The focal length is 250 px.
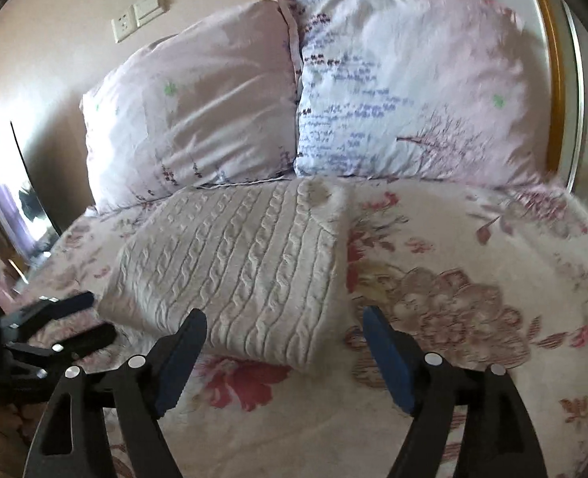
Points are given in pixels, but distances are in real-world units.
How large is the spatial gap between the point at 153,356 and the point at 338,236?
0.447 feet

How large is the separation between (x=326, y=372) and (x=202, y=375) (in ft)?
0.30

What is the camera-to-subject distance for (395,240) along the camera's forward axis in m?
0.24

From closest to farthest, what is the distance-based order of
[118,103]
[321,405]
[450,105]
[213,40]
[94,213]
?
[321,405], [450,105], [213,40], [118,103], [94,213]

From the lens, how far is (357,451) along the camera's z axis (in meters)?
0.10

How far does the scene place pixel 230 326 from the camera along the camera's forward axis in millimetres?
140

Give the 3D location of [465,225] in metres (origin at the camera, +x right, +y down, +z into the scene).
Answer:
(0.195, -0.016, 0.231)

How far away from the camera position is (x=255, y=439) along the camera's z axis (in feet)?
0.37

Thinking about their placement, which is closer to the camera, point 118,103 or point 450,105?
point 450,105

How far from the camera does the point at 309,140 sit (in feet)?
1.11

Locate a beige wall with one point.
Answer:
(57, 44)

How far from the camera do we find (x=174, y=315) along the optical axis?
154 mm

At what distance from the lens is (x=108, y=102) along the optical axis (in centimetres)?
33.3

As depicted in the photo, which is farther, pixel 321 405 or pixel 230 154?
pixel 230 154

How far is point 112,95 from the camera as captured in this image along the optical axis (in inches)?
12.81

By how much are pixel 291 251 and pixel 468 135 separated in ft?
0.92

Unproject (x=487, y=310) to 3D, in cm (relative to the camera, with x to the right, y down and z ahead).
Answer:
(15.5, 5.6, 14.7)

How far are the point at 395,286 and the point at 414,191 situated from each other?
0.17 m
